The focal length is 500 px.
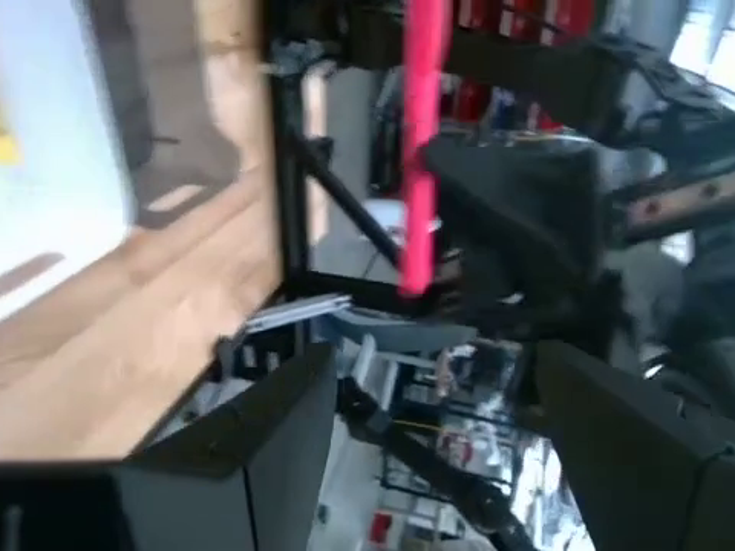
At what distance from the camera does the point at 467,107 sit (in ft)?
12.08

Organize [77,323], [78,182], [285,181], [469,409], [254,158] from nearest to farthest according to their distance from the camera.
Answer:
[78,182] < [77,323] < [254,158] < [285,181] < [469,409]

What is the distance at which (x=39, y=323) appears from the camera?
367 millimetres

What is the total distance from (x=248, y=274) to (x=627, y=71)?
483 mm

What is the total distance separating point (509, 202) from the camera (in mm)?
190

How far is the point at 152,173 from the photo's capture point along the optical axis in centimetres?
42.1

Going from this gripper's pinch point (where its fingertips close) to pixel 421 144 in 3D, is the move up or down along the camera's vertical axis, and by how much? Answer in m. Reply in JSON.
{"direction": "up", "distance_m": 0.067}

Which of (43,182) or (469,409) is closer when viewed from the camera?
(43,182)

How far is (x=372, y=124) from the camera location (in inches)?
149.38

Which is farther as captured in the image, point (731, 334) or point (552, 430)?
point (731, 334)

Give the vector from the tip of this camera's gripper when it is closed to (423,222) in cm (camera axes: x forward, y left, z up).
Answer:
(6.4, -0.3, 3.9)

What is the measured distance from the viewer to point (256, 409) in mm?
73

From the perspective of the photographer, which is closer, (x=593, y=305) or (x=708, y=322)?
(x=593, y=305)

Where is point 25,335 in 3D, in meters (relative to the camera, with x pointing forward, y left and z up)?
(0.358, 0.239, -0.042)

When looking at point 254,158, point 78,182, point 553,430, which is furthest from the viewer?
point 254,158

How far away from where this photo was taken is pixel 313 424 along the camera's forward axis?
85mm

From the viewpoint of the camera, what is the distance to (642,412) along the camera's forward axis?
0.226ft

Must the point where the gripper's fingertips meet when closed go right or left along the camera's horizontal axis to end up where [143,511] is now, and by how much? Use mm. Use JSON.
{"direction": "left", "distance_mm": 34}

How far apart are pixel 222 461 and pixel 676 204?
19.8 cm

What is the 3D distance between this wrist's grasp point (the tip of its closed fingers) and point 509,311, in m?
0.12

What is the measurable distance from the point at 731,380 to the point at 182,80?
449 mm

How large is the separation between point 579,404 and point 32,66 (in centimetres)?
32.8

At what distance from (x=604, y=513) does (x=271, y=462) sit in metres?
0.05

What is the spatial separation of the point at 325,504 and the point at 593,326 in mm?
4359

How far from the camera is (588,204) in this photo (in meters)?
0.20

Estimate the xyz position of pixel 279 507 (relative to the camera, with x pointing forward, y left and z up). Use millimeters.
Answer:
(70, 12, -33)

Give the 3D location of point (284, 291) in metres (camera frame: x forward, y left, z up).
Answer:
(0.761, 0.126, -0.025)
